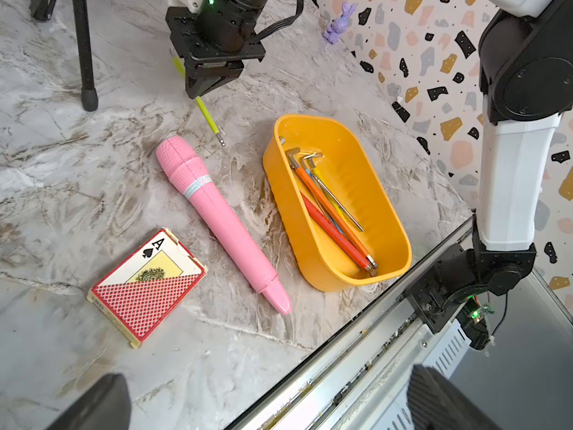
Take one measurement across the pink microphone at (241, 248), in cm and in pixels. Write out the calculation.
True span: about 22.7 cm
Edges: (164, 140), (287, 313)
Apparent span = sqrt((287 - 164)^2 + (313 - 140)^2) = 212 px
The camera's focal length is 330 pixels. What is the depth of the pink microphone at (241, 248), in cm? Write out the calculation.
Distance = focal length * true span / apparent span = 330 * 22.7 / 212 = 35.3 cm
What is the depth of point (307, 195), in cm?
50.9
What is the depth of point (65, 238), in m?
0.32
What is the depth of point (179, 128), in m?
0.45
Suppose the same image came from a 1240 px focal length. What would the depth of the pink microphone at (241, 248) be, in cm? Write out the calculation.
Distance = focal length * true span / apparent span = 1240 * 22.7 / 212 = 132.8 cm
